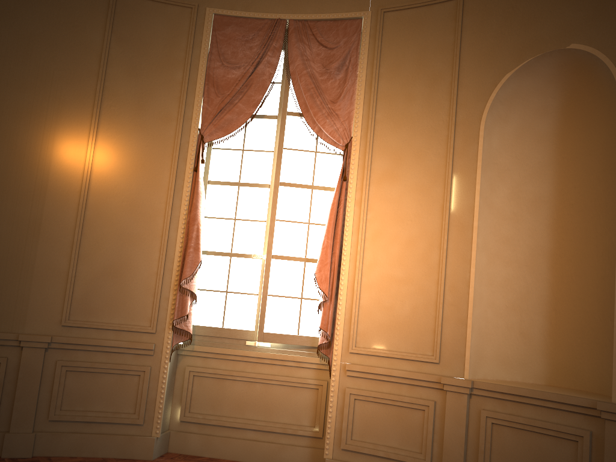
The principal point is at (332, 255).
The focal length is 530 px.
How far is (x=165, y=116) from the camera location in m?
4.46

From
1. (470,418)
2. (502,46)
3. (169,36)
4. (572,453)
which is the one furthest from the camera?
(169,36)

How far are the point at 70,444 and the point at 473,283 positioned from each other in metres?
3.23

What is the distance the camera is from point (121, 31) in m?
4.44

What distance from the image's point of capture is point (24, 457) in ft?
12.8

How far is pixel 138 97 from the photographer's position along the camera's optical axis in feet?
14.5

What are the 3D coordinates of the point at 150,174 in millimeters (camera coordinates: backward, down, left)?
(-4388, -670, 1496)

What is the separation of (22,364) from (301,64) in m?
3.21

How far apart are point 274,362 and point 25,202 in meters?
2.29

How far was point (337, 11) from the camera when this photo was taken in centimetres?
452

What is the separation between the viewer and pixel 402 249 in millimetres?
4032

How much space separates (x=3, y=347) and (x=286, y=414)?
2190 mm

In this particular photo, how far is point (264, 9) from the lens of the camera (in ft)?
15.1

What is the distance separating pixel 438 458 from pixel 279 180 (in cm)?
249

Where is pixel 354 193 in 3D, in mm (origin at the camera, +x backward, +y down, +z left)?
(-4245, -495, -170)

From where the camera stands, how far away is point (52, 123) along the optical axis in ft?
13.8

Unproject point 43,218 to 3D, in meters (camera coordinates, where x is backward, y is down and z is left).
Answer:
(-4.12, -0.29, 2.23)

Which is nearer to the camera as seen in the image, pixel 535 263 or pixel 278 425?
pixel 535 263

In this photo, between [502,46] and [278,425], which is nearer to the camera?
[502,46]

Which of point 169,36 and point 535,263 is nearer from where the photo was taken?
point 535,263

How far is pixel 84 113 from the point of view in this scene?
429 cm

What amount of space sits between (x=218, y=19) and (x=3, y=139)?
1.99 m

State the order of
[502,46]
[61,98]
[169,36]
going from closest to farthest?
[502,46]
[61,98]
[169,36]
